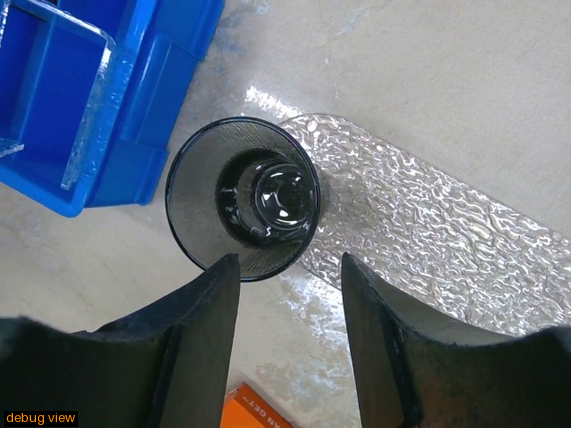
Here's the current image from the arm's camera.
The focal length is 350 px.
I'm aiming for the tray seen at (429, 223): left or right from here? right
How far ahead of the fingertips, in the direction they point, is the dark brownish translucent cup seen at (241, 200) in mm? 82
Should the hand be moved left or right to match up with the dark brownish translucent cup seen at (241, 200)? left
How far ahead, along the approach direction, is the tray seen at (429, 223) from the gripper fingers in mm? 83
